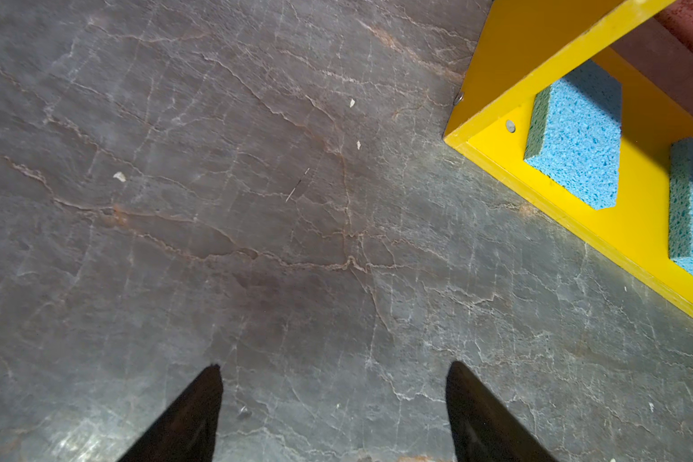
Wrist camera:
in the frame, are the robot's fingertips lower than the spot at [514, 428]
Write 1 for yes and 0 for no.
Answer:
0
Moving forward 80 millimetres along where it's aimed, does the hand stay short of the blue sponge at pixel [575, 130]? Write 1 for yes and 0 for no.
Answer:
1
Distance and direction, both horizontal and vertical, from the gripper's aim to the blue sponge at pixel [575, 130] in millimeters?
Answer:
190 millimetres to the right and 33 millimetres up
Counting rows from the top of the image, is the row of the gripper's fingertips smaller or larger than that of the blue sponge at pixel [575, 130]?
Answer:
larger
